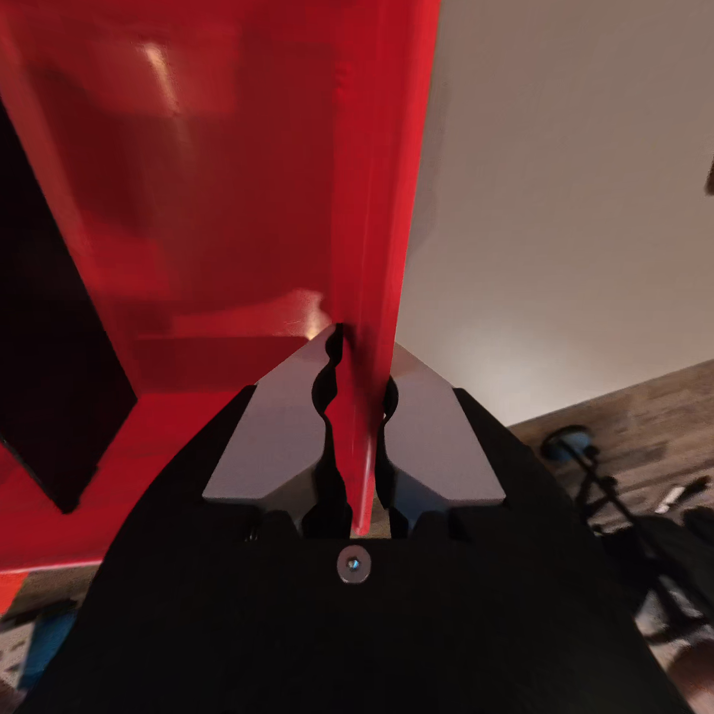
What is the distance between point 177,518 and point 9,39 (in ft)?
0.639

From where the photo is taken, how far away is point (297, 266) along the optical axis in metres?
0.174

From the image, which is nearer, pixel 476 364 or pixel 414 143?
pixel 414 143

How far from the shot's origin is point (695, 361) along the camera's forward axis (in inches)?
10.43

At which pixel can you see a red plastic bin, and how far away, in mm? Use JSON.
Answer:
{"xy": [231, 193], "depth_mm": 152}

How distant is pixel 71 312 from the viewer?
0.156m

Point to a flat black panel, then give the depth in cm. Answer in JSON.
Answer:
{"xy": [58, 347], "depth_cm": 14.7}

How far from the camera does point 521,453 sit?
74 millimetres

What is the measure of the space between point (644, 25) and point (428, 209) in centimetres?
12.1

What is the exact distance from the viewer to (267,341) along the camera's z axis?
19.7 cm

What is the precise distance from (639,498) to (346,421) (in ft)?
8.646

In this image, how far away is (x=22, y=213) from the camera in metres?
0.133

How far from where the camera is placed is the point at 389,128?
0.077m

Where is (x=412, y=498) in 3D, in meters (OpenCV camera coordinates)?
(0.013, 0.033, 0.069)

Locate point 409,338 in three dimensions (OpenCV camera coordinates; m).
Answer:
(0.038, -0.013, 0.216)

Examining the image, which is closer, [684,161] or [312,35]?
[312,35]

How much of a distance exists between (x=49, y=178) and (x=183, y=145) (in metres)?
0.065

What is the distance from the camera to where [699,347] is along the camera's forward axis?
256mm

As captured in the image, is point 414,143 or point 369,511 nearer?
point 414,143
